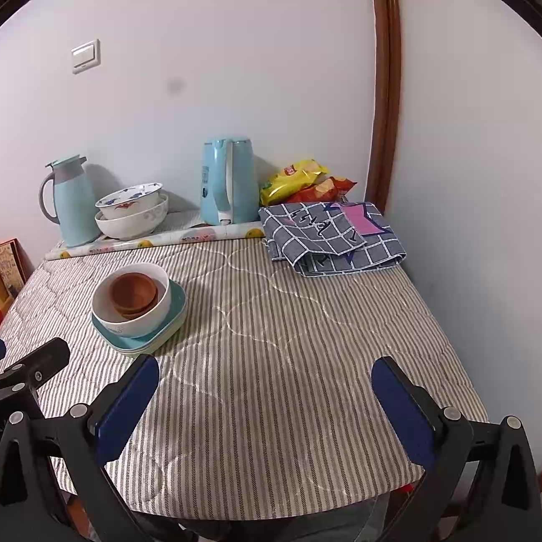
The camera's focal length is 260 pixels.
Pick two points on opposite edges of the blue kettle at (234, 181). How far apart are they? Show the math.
Real span ~ 12.5 cm
Edges: (201, 181), (257, 181)
Span in the image = 257 - 201 = 56 px
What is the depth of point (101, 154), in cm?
54.2
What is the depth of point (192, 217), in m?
0.650
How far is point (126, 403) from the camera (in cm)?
7.6
